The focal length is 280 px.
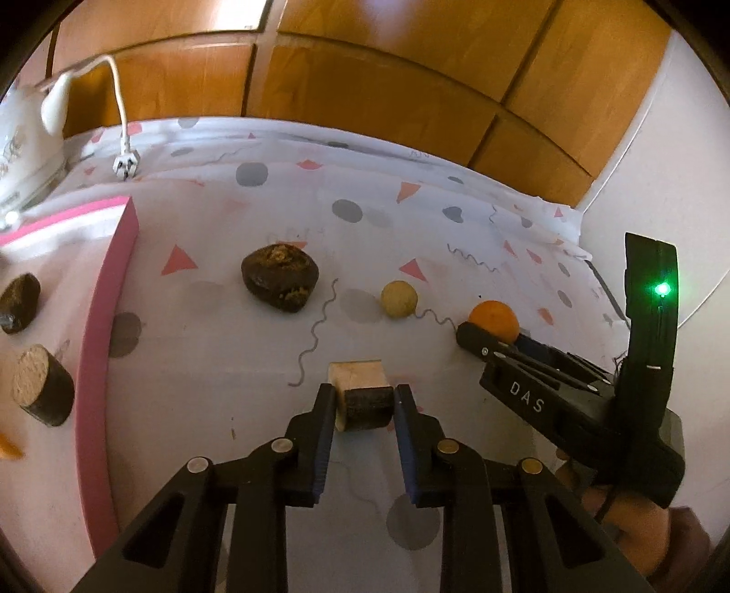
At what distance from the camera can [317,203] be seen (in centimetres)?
24.3

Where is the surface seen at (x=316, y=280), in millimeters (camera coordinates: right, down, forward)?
(-28, -23, 170)

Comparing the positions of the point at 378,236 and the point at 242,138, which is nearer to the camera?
the point at 378,236

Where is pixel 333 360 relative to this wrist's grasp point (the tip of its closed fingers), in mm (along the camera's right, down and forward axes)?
(-16, -11, 23)

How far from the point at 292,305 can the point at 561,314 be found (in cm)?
30.8

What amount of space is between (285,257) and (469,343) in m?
0.133

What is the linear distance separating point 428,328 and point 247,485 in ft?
0.530

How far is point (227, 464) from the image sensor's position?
70mm

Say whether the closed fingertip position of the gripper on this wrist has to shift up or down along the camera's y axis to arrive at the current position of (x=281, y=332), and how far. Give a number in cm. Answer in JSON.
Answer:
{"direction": "up", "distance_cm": 2.7}

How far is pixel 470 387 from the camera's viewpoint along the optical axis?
17.4cm

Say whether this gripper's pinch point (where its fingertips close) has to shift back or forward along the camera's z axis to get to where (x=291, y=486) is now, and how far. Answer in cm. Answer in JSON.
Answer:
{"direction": "back", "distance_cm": 6.8}

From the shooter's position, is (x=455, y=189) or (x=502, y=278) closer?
(x=502, y=278)

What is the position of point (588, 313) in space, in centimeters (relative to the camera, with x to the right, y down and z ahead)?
(33.5, -0.6, 31.6)

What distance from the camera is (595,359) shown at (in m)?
0.253

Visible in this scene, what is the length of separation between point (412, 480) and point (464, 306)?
0.594 ft

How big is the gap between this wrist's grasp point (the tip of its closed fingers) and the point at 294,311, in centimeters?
6.3

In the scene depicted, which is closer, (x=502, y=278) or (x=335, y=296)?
(x=335, y=296)

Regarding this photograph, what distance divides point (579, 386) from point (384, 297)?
0.425 feet

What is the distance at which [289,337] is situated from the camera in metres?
0.154

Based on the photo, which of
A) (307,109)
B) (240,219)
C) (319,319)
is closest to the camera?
(319,319)

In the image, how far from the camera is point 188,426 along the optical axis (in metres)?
0.104

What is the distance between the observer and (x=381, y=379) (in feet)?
0.398

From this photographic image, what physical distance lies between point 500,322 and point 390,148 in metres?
0.320

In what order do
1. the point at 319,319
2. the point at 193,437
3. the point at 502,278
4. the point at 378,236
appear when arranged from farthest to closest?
1. the point at 502,278
2. the point at 378,236
3. the point at 319,319
4. the point at 193,437

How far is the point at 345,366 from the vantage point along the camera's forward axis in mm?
126

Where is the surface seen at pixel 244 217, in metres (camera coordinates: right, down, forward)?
(-0.095, -0.081, 0.201)

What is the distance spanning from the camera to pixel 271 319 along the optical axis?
15.6 centimetres
